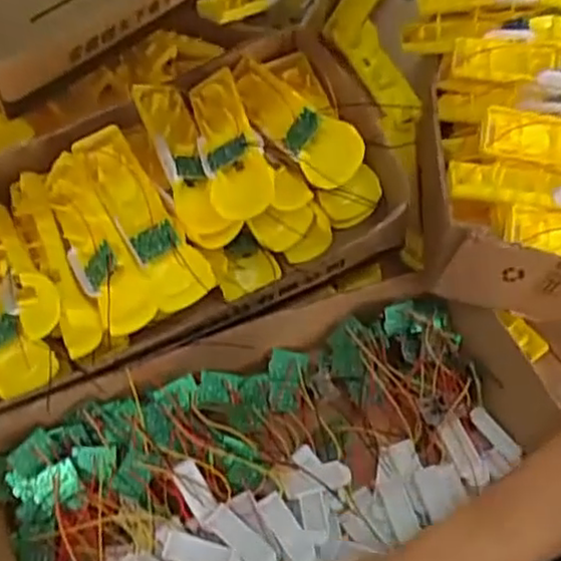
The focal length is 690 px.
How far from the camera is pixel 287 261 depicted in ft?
1.97

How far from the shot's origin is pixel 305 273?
55.2 centimetres

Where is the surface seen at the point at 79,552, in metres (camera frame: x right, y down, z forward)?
(-0.148, 0.201, 0.487)

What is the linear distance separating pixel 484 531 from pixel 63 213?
1.269ft

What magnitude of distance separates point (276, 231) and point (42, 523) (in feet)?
0.95

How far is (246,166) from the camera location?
536 millimetres

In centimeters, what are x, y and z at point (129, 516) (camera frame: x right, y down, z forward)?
(-11.3, 17.7, 49.8)

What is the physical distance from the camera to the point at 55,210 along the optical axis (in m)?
0.55

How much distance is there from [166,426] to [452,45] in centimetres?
45.2

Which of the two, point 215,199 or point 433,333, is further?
point 433,333

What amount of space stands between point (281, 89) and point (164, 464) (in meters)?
0.33

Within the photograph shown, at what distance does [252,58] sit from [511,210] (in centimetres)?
25.7

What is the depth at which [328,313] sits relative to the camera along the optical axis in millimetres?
583

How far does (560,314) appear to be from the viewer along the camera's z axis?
576mm

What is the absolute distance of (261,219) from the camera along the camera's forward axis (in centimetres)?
55.1

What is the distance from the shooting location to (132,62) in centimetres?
73.2

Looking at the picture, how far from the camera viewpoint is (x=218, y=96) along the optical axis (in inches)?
22.76

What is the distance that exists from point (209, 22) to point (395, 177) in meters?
0.31

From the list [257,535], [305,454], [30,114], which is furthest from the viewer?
[30,114]

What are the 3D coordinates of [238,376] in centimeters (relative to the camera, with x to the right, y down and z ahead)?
(-3.6, 8.2, 58.0)

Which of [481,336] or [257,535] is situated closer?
[257,535]

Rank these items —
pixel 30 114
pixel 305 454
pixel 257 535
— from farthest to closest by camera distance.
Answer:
pixel 30 114
pixel 305 454
pixel 257 535
